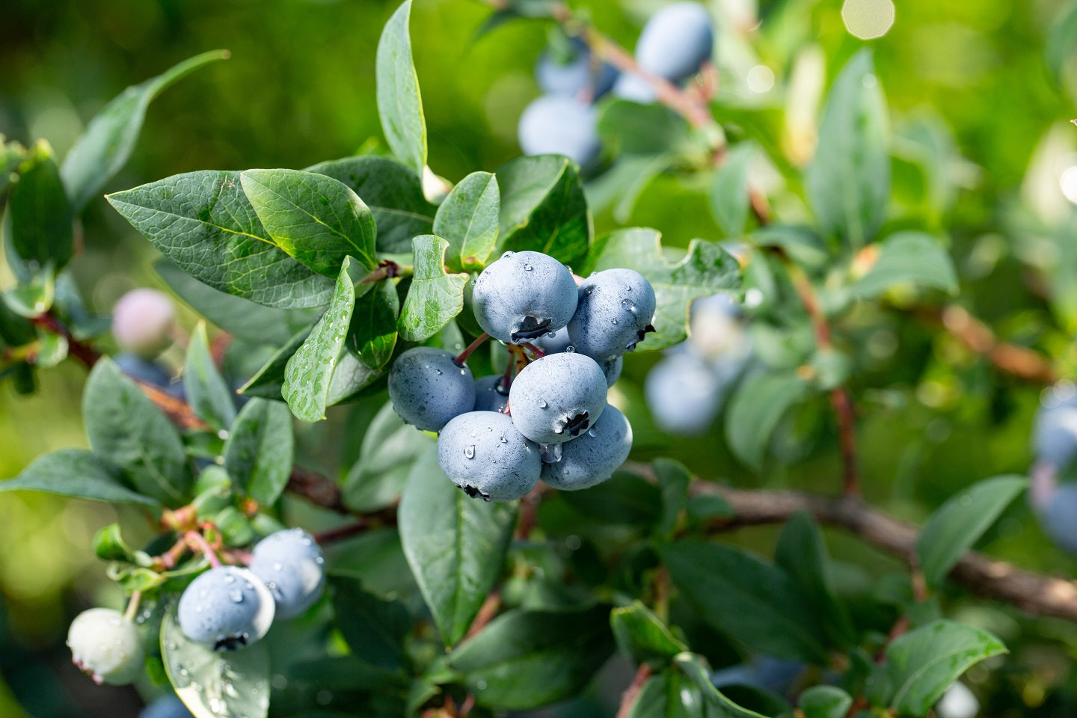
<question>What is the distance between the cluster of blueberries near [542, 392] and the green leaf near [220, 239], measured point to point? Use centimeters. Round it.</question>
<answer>It's about 6 cm.</answer>
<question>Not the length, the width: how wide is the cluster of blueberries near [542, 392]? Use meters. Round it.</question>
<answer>My estimate is 0.04 m.</answer>
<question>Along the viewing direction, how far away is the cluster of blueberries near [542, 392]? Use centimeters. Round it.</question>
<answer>About 17 cm.</answer>
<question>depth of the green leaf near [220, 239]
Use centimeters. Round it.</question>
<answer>19 cm, roughly.</answer>
